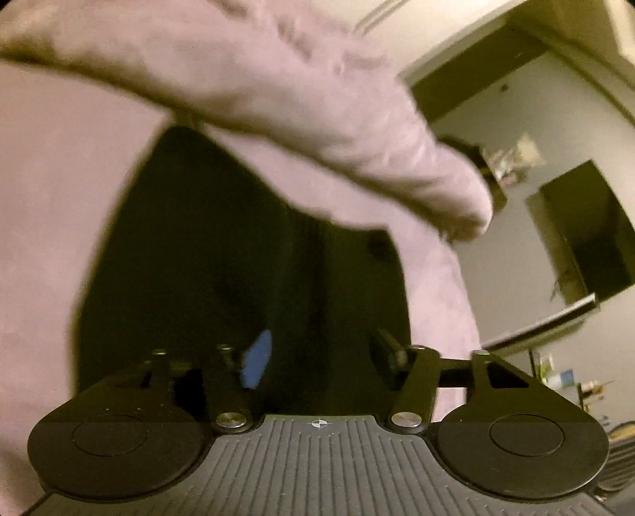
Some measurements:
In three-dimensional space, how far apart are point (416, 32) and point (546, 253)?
180cm
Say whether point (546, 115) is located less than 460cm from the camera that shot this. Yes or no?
yes
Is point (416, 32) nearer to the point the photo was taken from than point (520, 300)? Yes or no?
yes
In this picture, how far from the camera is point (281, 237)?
26cm
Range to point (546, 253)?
170cm
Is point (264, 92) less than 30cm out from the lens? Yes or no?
no
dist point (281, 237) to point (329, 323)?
10cm
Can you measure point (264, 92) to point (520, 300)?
211cm
